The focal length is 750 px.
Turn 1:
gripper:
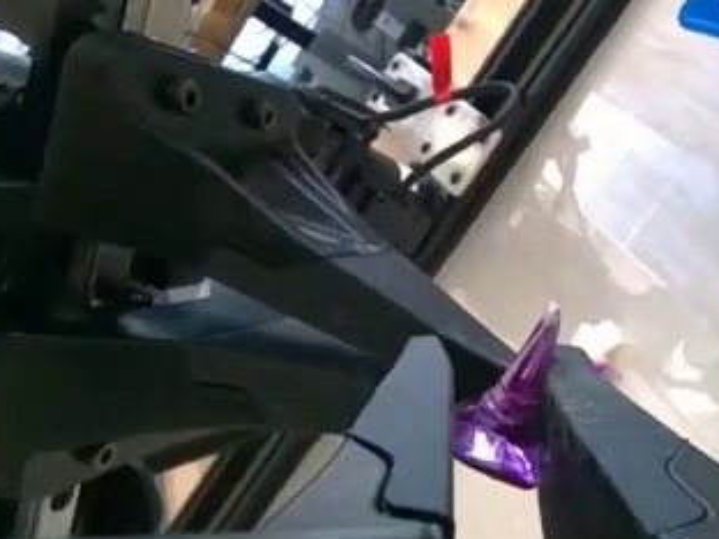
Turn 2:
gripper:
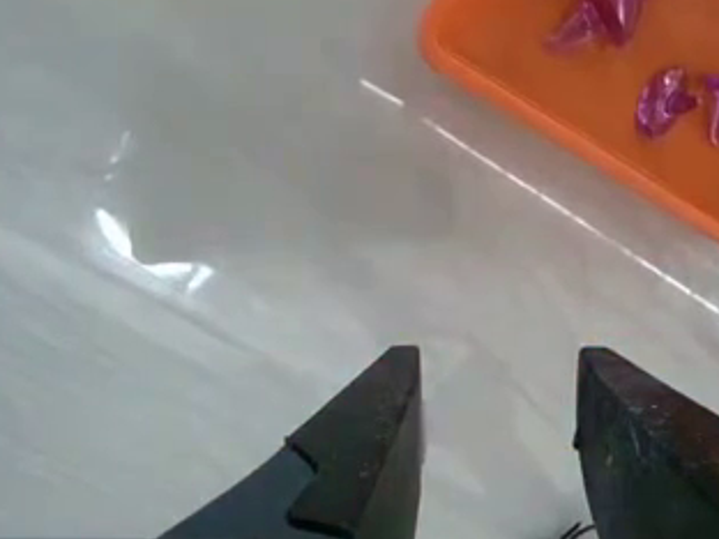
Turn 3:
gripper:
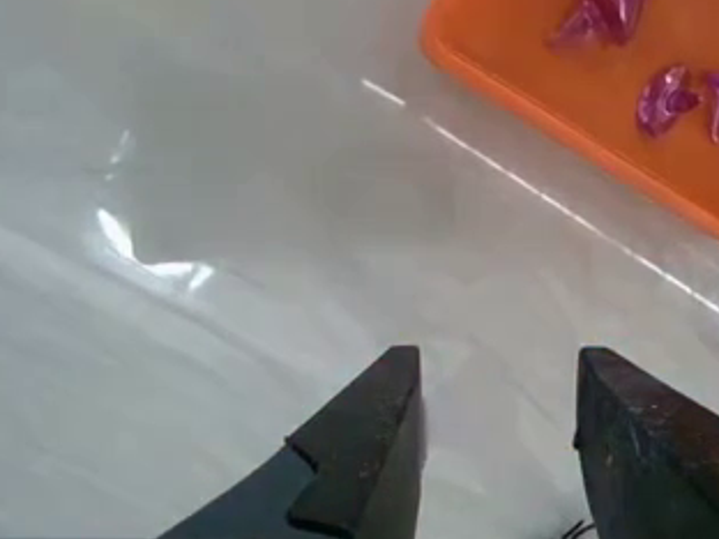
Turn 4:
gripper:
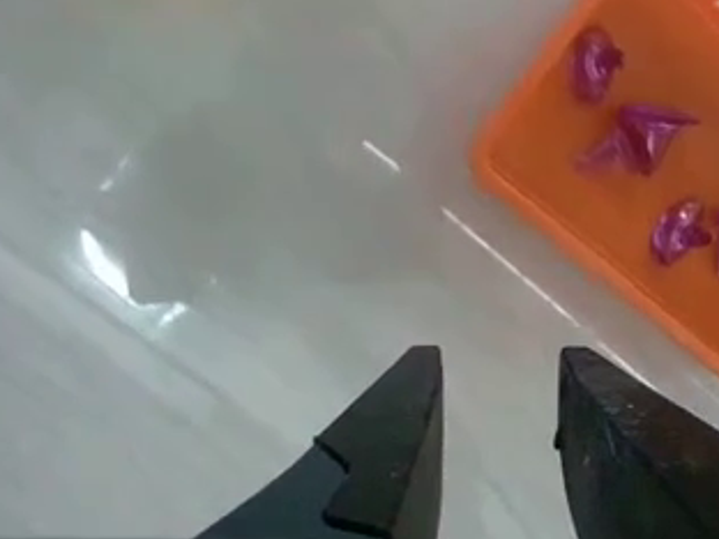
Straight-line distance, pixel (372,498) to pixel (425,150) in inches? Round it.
7
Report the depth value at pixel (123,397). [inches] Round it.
9
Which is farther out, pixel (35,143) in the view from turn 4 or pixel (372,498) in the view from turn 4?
pixel (35,143) in the view from turn 4
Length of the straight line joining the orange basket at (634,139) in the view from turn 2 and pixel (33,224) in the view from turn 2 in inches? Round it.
7
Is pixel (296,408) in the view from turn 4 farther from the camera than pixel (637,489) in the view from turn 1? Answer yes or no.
yes
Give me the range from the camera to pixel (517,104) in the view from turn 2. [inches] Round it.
7
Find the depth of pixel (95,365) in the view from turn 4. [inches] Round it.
9
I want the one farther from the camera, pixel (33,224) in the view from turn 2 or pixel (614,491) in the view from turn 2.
pixel (33,224) in the view from turn 2
